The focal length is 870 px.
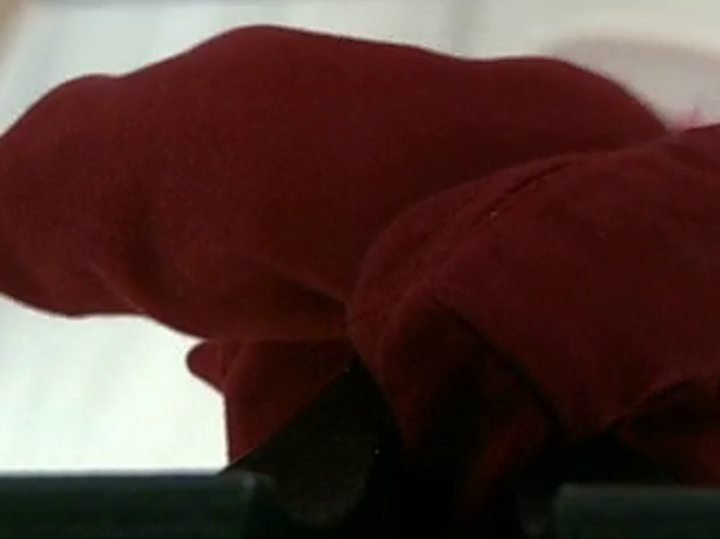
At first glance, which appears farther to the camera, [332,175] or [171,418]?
[171,418]

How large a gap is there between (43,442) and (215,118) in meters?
0.574

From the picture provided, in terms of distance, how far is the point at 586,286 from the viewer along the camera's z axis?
91 millimetres

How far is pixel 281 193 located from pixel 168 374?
20.52 inches

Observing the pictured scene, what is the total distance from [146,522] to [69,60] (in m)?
0.766

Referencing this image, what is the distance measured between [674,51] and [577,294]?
0.423 m

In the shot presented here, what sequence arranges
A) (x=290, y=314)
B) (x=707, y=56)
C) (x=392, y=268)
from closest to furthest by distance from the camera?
(x=392, y=268)
(x=290, y=314)
(x=707, y=56)

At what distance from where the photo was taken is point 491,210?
0.099 m

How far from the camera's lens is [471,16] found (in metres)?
0.604

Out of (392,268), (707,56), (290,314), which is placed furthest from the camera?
(707,56)

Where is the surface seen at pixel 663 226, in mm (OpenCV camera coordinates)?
(35, -5, 97)

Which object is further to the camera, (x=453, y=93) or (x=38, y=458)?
(x=38, y=458)

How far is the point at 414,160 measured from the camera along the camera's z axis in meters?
0.123

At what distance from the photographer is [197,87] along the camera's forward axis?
0.137m

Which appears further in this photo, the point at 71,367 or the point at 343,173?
the point at 71,367

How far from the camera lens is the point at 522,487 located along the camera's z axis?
7.4cm

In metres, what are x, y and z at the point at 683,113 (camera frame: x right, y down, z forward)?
(0.197, -0.095, 0.504)

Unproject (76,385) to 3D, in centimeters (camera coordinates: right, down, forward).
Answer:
(-20.1, 8.2, 65.2)

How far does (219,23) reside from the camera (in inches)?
27.25

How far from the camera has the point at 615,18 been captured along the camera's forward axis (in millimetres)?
475

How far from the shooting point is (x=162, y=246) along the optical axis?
0.428 ft

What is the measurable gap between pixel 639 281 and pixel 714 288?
0.011 meters

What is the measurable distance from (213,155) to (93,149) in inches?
0.82
